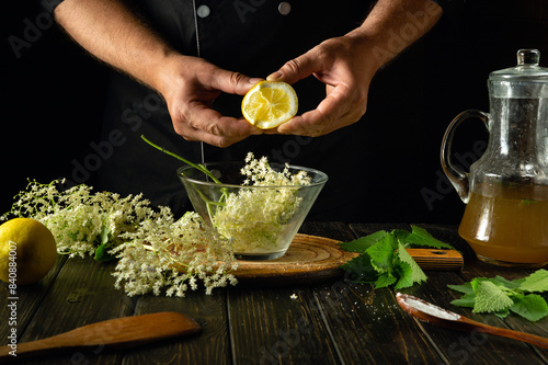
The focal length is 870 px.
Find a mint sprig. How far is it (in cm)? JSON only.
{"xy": [389, 258], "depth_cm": 91.8}
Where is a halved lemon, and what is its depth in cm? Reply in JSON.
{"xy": [270, 104], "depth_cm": 108.2}
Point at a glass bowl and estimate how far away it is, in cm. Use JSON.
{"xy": [251, 207], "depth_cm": 96.2}
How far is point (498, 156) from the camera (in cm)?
99.5
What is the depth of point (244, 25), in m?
1.278
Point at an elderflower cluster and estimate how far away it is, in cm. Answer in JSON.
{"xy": [173, 258], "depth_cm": 92.6}
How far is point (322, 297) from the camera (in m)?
0.886
